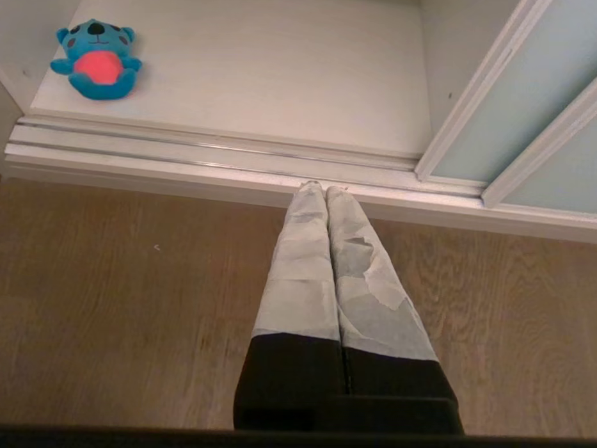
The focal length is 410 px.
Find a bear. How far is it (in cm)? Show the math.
Location: (99, 64)
Edges: (65, 51), (138, 70)
Size in pixels = √((138 − 65)² + (70 − 51)²) = 75 px
Real size ≈ 12.5 cm
Depth = focal length × real size ÷ size in pixels = 410 × 12.5 ÷ 75 = 68.3 cm
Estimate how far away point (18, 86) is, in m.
0.703
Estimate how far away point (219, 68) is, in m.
0.802
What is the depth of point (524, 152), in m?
0.609
